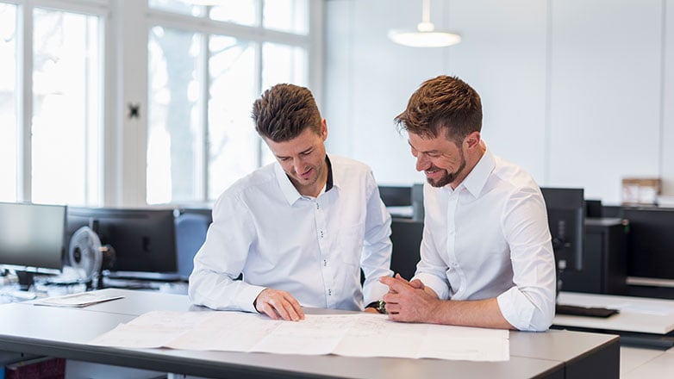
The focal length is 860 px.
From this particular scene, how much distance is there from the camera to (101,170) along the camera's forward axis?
7680mm

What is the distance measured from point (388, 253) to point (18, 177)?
189 inches

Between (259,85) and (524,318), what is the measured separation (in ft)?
23.6

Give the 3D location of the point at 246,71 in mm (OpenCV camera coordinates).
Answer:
(-971, -1266, 9148)

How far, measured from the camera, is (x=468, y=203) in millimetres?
2613

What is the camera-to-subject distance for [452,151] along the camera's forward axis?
2.49 metres

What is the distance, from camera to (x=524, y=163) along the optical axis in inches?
332

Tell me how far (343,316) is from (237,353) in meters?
0.55

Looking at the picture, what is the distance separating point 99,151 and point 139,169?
416 millimetres

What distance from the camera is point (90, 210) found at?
16.3 ft

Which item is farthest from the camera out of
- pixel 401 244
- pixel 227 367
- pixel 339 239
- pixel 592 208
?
pixel 592 208

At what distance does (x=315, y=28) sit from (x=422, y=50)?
1.43 metres

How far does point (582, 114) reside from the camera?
8078 millimetres

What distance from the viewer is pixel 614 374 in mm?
2307

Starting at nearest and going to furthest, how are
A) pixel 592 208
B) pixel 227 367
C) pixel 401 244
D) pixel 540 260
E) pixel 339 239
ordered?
pixel 227 367 < pixel 540 260 < pixel 339 239 < pixel 401 244 < pixel 592 208

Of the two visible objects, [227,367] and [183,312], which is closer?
[227,367]

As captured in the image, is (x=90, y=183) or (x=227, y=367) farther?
(x=90, y=183)

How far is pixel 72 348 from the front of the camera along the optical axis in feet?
7.42

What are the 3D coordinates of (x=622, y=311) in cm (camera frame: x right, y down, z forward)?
(131, 56, 393)

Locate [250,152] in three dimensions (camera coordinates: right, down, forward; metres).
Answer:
(-0.94, -0.41, 9.29)

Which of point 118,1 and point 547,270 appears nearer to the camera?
point 547,270

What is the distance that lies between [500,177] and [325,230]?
0.69 m

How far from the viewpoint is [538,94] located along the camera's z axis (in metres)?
8.36
